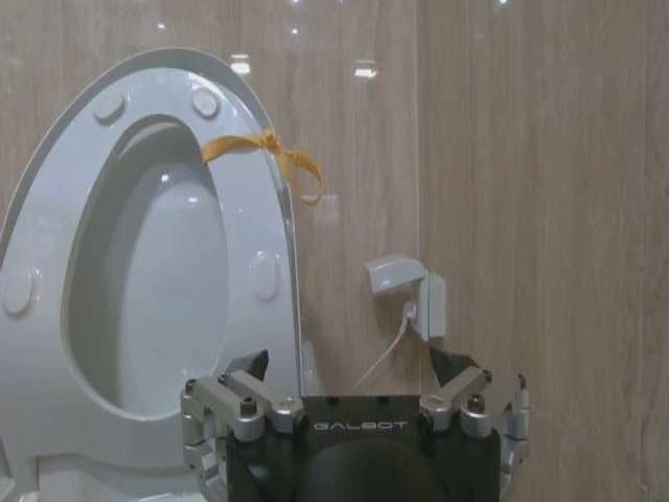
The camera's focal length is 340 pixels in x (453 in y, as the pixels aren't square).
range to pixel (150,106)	45.7 cm
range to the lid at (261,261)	40.3 cm
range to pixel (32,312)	37.8 cm
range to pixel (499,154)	45.5 cm
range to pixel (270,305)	38.8 cm
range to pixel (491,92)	47.1 cm
